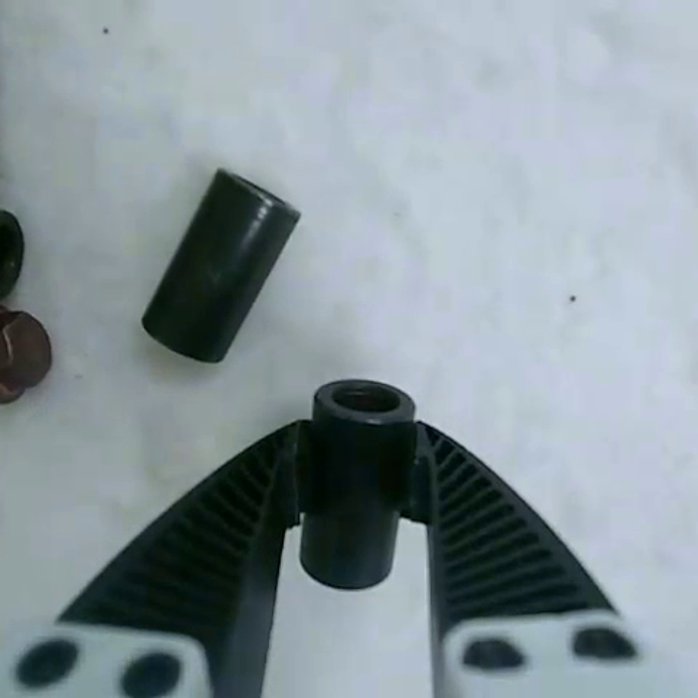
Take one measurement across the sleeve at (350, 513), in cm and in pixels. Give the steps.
True span ≈ 4.0 cm
Edges: (338, 587), (373, 381)
Span in the image = √((373 - 338)² + (587 - 381)²) = 209 px
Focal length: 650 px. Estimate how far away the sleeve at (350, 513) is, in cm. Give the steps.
Depth = focal length · true span / span in the image = 650 · 4.0 / 209 = 12.4 cm
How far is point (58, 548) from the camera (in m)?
0.152
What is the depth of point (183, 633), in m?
0.080
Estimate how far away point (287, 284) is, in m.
0.139
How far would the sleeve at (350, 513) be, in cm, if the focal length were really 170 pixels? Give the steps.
Depth = focal length · true span / span in the image = 170 · 4.0 / 209 = 3.3 cm
